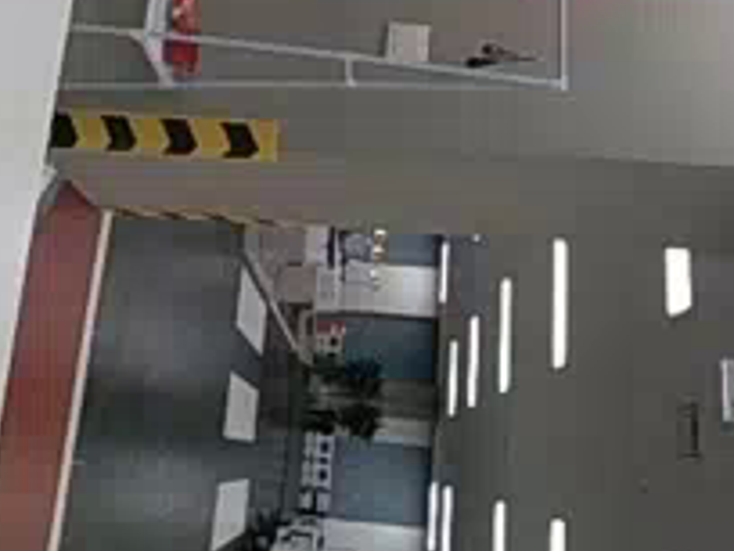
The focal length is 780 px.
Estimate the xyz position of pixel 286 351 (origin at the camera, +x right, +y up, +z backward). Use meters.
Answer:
(-1.064, -0.950, -9.952)

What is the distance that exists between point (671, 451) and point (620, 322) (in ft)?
3.712

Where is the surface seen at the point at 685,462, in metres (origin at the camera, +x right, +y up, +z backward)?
(1.560, -0.926, -4.211)

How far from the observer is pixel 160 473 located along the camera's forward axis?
4419 millimetres

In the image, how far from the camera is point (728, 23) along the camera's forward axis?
2.411 m

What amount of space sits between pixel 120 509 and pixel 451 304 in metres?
8.796

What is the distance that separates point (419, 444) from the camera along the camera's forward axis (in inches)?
541.42

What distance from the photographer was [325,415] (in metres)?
13.622

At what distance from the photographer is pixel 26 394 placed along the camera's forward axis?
8.216 ft

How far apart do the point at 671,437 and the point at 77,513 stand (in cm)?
304.2

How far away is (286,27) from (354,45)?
0.222 metres

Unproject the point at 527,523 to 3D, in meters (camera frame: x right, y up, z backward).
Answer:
(1.414, -2.256, -7.537)

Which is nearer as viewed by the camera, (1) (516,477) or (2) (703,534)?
(2) (703,534)

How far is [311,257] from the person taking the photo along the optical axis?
797.1 centimetres

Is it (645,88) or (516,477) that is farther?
(516,477)

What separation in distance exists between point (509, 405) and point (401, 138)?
21.938 feet

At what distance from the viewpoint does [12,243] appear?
580 mm

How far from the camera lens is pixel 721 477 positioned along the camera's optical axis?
3.818 m

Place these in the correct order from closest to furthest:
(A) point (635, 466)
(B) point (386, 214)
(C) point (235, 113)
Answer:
(C) point (235, 113)
(B) point (386, 214)
(A) point (635, 466)

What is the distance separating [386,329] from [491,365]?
3.919 m

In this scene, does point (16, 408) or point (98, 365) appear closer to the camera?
point (16, 408)

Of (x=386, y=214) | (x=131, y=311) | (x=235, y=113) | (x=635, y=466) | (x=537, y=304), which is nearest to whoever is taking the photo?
(x=235, y=113)

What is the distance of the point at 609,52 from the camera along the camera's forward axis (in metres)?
2.379
